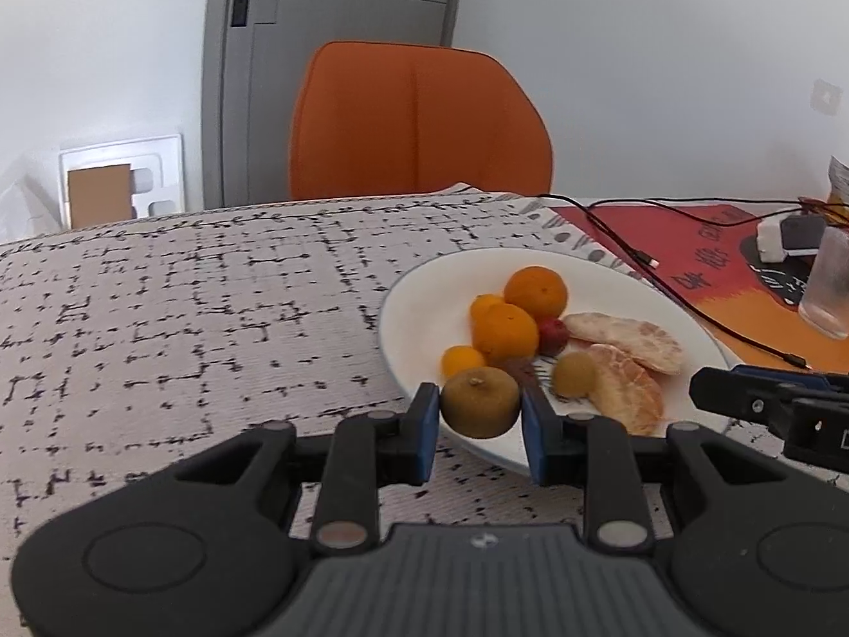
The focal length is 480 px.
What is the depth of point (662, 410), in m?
0.25
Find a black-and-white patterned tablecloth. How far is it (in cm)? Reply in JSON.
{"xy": [166, 302], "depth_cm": 27.4}
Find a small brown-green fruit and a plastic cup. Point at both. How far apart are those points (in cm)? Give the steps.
Small brown-green fruit: pixel (575, 374), depth ≈ 26.3 cm
Plastic cup: pixel (842, 289), depth ≈ 39.8 cm
Offset in the image plane ≈ 32.6 cm
Depth offset = 39.8 - 26.3 = 13.5 cm
Total distance = sqrt(offset in the image plane^2 + depth offset^2) = sqrt(32.6^2 + 13.5^2) = 35.3 cm
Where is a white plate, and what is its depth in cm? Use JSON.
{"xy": [424, 296], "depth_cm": 29.1}
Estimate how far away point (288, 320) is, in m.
0.29
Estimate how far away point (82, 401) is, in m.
0.18
